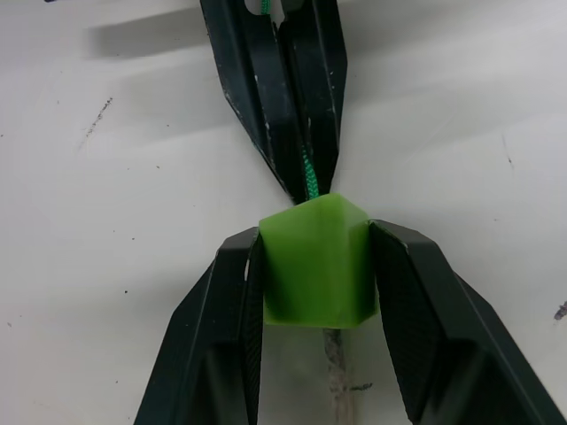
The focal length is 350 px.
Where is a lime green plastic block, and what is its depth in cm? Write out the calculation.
Location: (320, 282)
Opposite edges: (314, 199), (322, 326)
Size in the image = sqrt((322 - 314)^2 + (326 - 199)^2) = 127 px
Real size ≈ 2.9 cm
Distance from the camera = focal length * real size / size in the image = 350 * 2.9 / 127 = 8.0 cm
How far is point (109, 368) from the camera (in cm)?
9.3
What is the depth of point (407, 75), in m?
0.115
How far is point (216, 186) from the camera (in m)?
0.106
